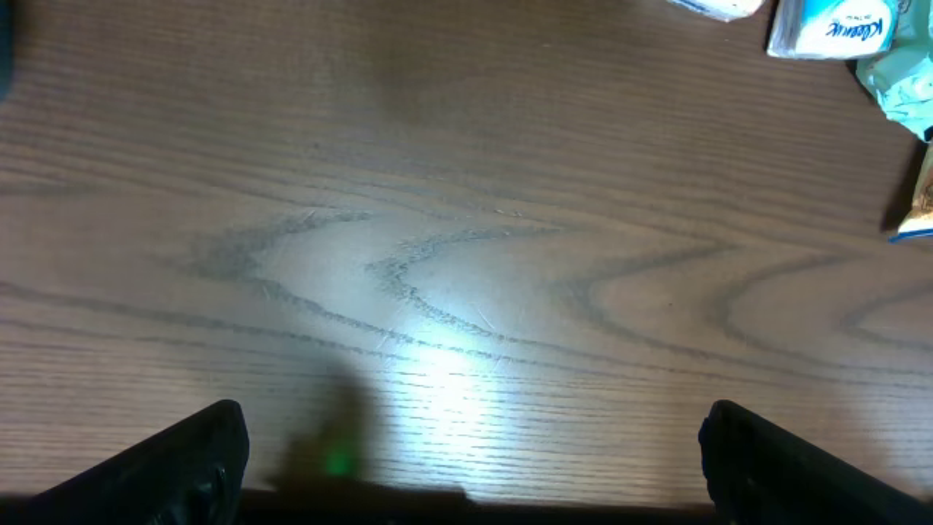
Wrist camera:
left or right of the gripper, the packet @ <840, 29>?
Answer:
From what I can see, right.
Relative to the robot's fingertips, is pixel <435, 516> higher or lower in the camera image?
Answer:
In the camera image, pixel <435, 516> appears lower than the robot's fingertips.
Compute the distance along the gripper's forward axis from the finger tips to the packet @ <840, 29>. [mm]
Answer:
Around 188 millimetres forward.
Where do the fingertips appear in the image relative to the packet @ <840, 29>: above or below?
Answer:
In the image, the fingertips are below the packet @ <840, 29>.
